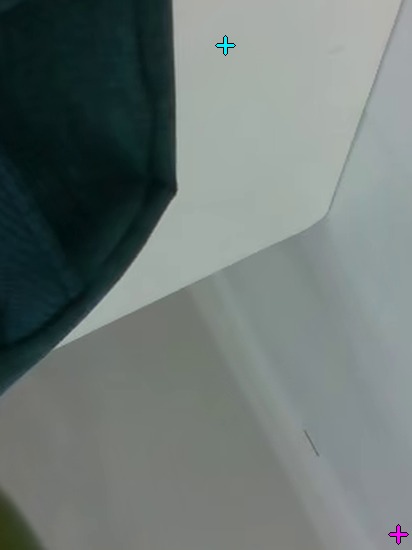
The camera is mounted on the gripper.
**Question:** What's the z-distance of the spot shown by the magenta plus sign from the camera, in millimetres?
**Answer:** 1120 mm

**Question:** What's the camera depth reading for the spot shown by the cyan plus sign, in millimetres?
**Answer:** 559 mm

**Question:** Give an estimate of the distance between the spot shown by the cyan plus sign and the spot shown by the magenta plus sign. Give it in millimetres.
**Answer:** 734 mm

